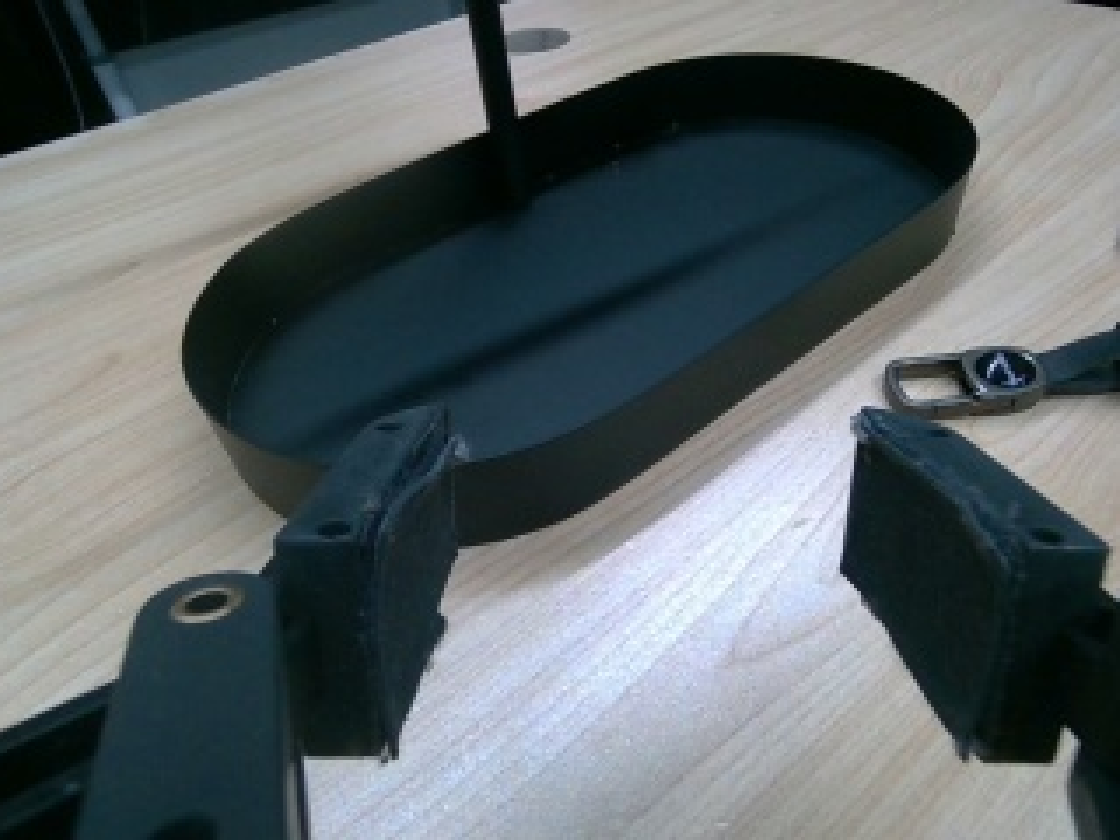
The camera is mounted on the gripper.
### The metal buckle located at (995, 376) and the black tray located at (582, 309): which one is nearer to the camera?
The metal buckle

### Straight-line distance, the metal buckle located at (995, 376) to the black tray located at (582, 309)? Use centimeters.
12.9cm

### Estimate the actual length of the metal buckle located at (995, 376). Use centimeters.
4.2cm

